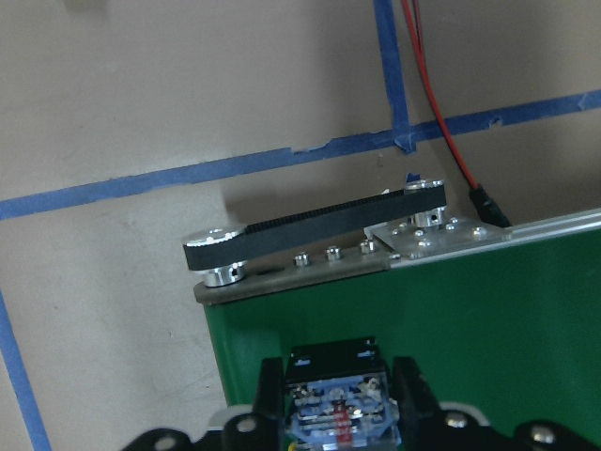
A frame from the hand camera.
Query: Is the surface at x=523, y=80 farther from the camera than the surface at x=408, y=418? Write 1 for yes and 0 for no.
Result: 1
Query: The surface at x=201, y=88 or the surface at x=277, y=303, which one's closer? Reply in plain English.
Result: Checking the surface at x=277, y=303 against the surface at x=201, y=88, the one with less depth is the surface at x=277, y=303.
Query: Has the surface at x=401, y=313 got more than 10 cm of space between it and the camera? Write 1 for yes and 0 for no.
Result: 1
